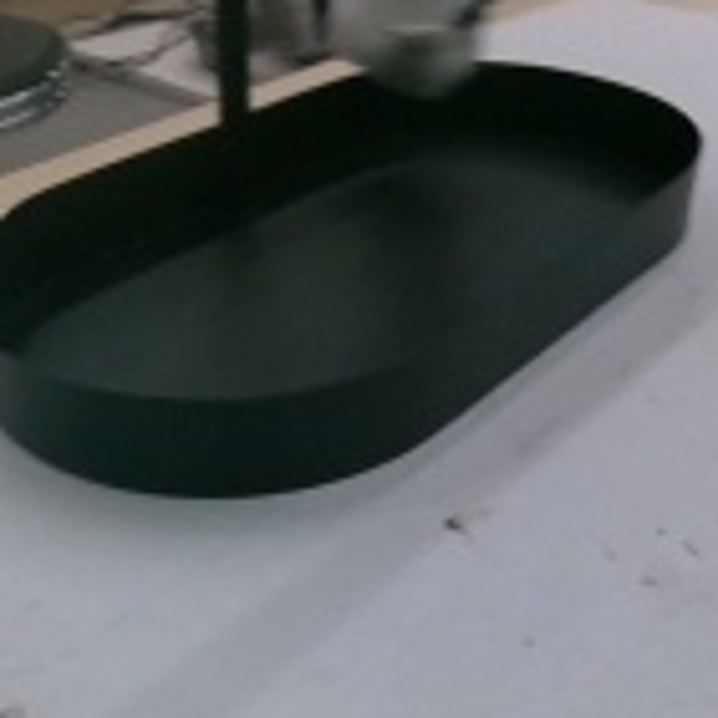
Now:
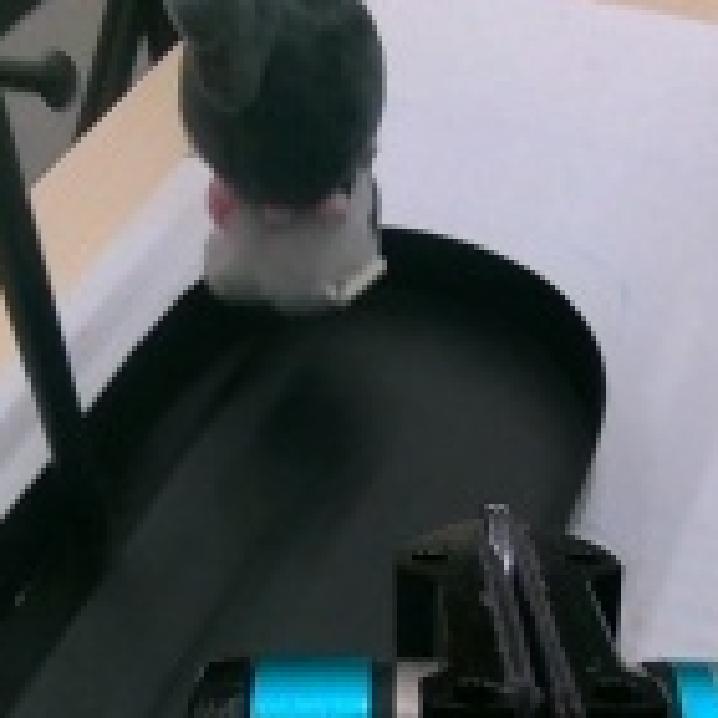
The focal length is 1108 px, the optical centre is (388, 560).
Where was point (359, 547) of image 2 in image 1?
[454, 249]
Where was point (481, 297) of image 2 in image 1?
[610, 129]
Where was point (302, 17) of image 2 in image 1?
out of view
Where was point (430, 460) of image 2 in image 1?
[535, 217]
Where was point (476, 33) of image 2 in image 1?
[663, 32]
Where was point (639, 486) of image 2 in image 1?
out of view
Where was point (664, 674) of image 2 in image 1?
on the gripper
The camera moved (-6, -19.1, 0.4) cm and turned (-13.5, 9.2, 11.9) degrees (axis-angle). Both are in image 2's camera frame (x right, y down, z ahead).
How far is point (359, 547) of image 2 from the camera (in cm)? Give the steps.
Match in image 1: (454, 249)
Lens distortion: small
Without the rotation = (454, 249) rotated by (13.5, -9.2, -11.9) degrees = (171, -50)
Disparity in y = -50 - 547 = -597 px
Pixels from centre = -50 - 560 = -610 px
Depth = (focal length * move down - pixels from centre * move ahead) / disparity = (1108 * (-19.1) - (-610) * 0.4) / (-597) = (-21162.8 - (-244)) / (-597) = -20918.8 / (-597) = 35.0 cm
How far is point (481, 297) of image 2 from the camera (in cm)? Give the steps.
Match in image 1: (610, 129)
Lens distortion: small
Without the rotation = (610, 129) rotated by (13.5, -9.2, -11.9) degrees = (314, -223)
Disparity in y = -223 - 297 = -520 px
Pixels from centre = -223 - 560 = -783 px
Depth = (focal length * move down - pixels from centre * move ahead) / disparity = (1108 * (-19.1) - (-783) * 0.4) / (-520) = (-21162.8 - (-313.2)) / (-520) = -20849.6 / (-520) = 40.1 cm
